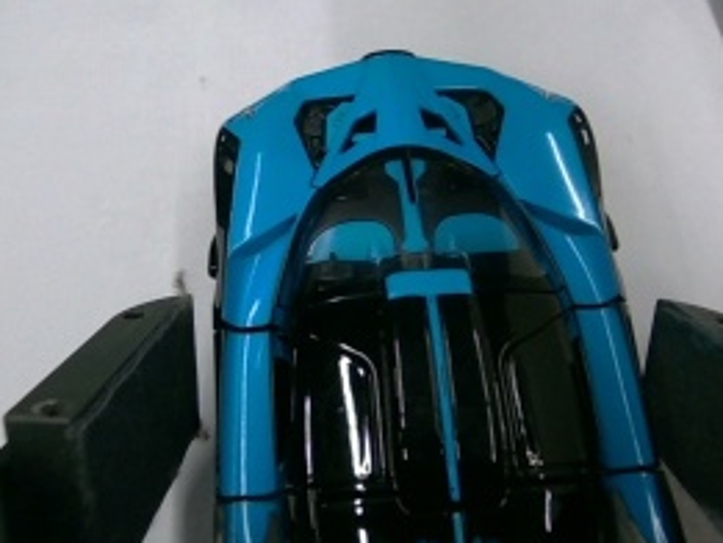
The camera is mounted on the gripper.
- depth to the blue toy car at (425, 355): 7.2 centimetres
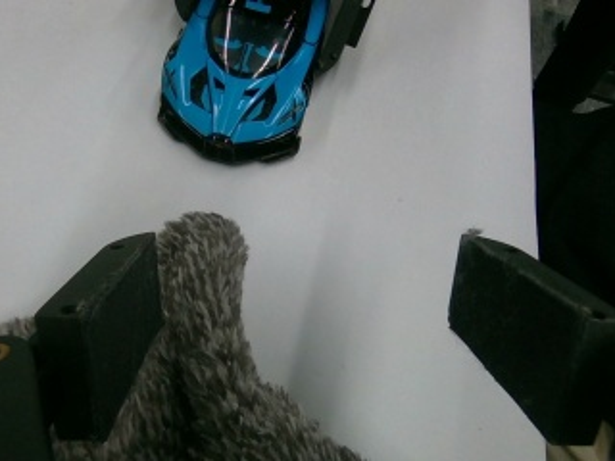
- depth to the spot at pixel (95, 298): 6.5 centimetres
